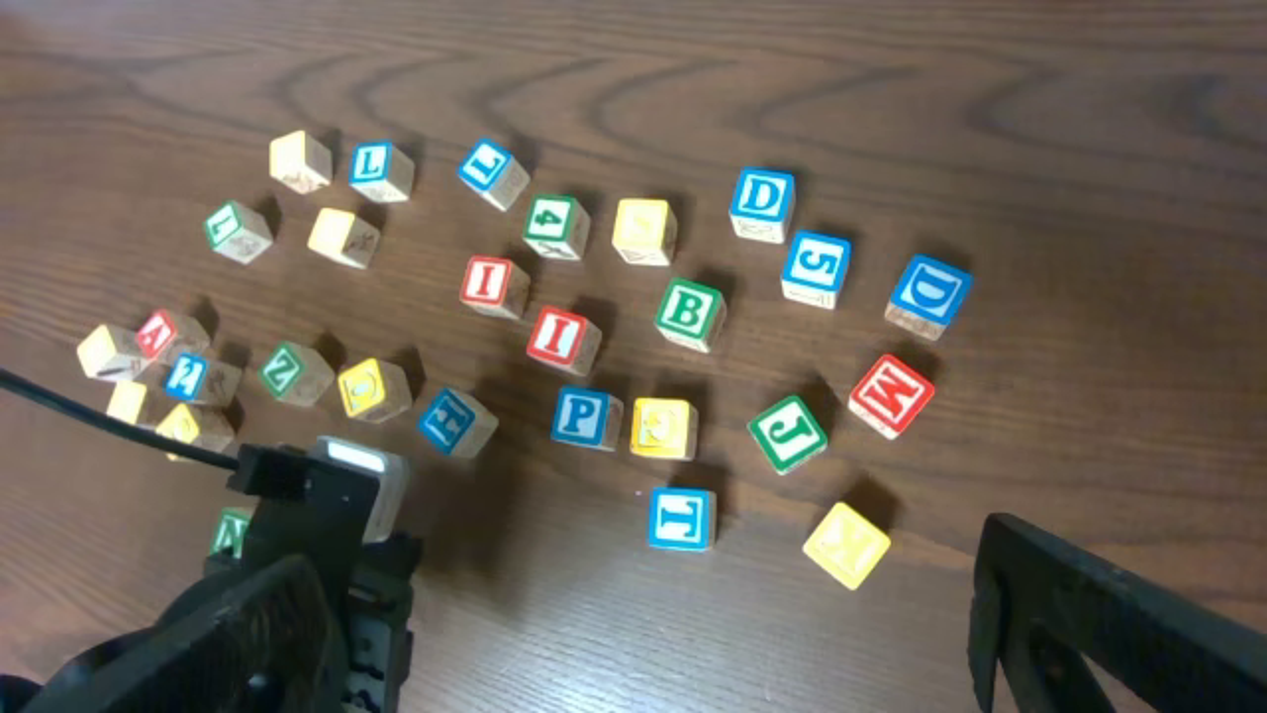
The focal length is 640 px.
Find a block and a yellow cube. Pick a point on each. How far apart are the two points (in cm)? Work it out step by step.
Block: pixel (891, 397), depth ≈ 31.5 cm
Yellow cube: pixel (846, 545), depth ≈ 30.6 cm
Offset in the image plane ≈ 7.5 cm
Depth offset = 31.5 - 30.6 = 0.9 cm
Total distance = sqrt(offset in the image plane^2 + depth offset^2) = sqrt(7.5^2 + 0.9^2) = 7.6 cm
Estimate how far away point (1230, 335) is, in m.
0.307
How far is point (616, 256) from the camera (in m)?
0.409
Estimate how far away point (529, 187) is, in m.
0.440
